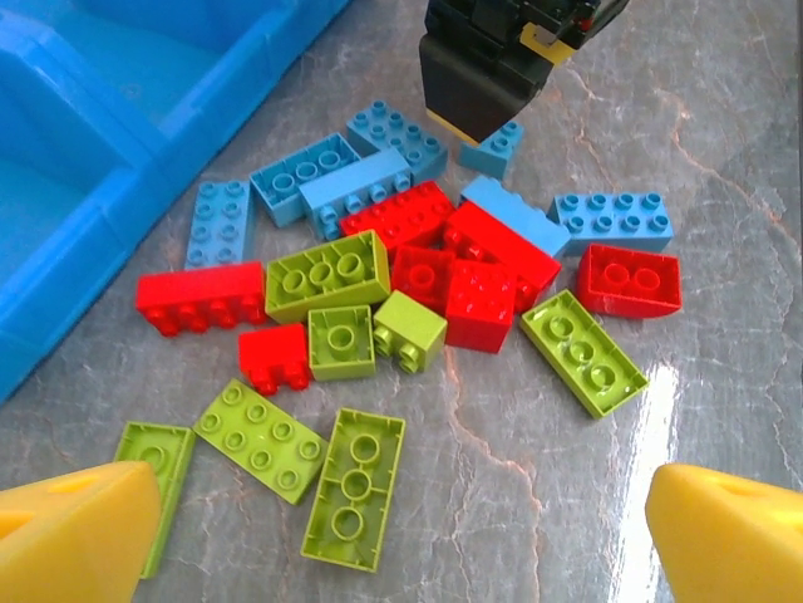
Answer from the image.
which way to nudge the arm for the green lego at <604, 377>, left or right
right
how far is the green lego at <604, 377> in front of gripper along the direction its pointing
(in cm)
roughly 14.2 cm
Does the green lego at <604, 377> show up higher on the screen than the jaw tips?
yes
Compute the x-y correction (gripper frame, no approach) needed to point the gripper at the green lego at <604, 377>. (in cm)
right by 10.3 cm; down by 7.2 cm
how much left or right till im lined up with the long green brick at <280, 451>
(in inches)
left by 2.3 in
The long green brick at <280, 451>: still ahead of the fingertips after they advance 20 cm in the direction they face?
no
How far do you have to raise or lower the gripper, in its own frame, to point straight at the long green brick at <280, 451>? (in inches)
down by 3.7 in
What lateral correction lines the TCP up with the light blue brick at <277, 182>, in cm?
left by 7.6 cm
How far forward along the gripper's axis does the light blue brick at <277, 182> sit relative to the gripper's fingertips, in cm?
roughly 23.1 cm
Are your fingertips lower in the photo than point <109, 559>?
no
